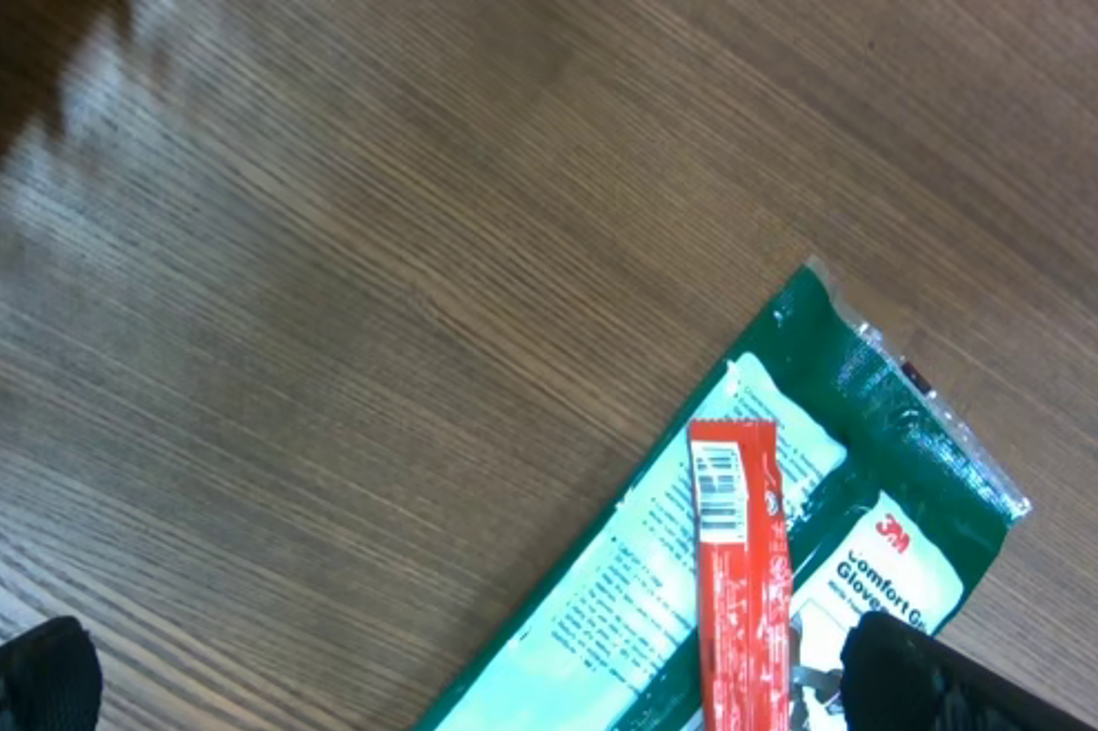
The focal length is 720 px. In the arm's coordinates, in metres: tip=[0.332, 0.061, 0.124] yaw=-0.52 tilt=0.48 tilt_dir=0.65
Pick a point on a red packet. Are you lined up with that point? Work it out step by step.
Red packet: pixel (743, 552)
Where the gripper would land: (388, 501)
Error right in the picture ≈ 0.110 m
Error up in the picture ≈ -0.015 m
Picture right, in the arm's axes = (cos(yaw), sin(yaw)) = (cos(-0.52), sin(-0.52)) = (0.868, -0.497)
Picture up, in the arm's axes = (-sin(yaw), cos(yaw)) = (0.497, 0.868)
Move = error right · picture right + error up · picture up = 0.110 · (0.868, -0.497) + (-0.015) · (0.497, 0.868) = (0.088, -0.068) m
Goal = tip + move = (0.332, 0.061) + (0.088, -0.068) = (0.420, -0.007) m
Distance to move = √(0.088² + (-0.068)²) = 0.111 m
Lined up (within 0.02 m)? 0.111 ≥ 0.02, so no
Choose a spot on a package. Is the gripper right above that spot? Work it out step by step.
Package: pixel (565, 721)
Where the gripper would land: (388, 501)
Error right in the picture ≈ 0.056 m
Error up in the picture ≈ -0.070 m
Picture right, in the arm's axes = (cos(yaw), sin(yaw)) = (cos(-0.52), sin(-0.52)) = (0.868, -0.497)
Picture up, in the arm's axes = (-sin(yaw), cos(yaw)) = (0.497, 0.868)
Move = error right · picture right + error up · picture up = 0.056 · (0.868, -0.497) + (-0.070) · (0.497, 0.868) = (0.014, -0.089) m
Goal = tip + move = (0.332, 0.061) + (0.014, -0.089) = (0.346, -0.028) m
Distance to move = √(0.014² + (-0.089)²) = 0.090 m
Lined up (within 0.02 m)? 0.090 ≥ 0.02, so no
